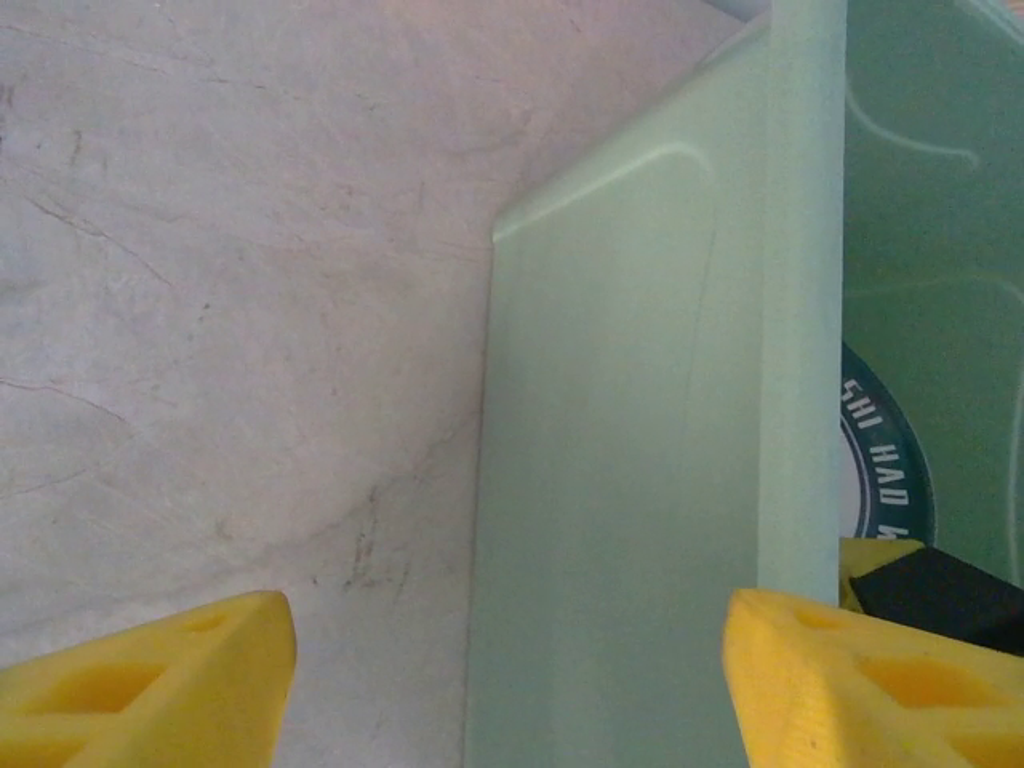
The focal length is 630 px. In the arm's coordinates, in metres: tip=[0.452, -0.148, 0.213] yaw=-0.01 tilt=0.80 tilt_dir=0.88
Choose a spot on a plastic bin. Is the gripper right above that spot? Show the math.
Plastic bin: at (660, 455)
Going straight down, the gripper lands at: (248, 527)
Error right in the image ≈ 0.084 m
Error up in the image ≈ 0.027 m
Image right, in the arm's axes = (cos(yaw), sin(yaw)) = (cos(-0.01), sin(-0.01)) = (1.000, -0.010)
Image up, in the arm's axes = (-sin(yaw), cos(yaw)) = (0.010, 1.000)
Move = error right * image right + error up * image up = 0.084 * (1.000, -0.010) + 0.027 * (0.010, 1.000) = (0.084, 0.026) m
New position = tip + move = (0.452, -0.148) + (0.084, 0.026) = (0.536, -0.122) m
Length of the move = sqrt(0.084^2 + 0.026^2) = 0.088 m
Lined up (within 0.02 m)? 0.088 >= 0.02, so no
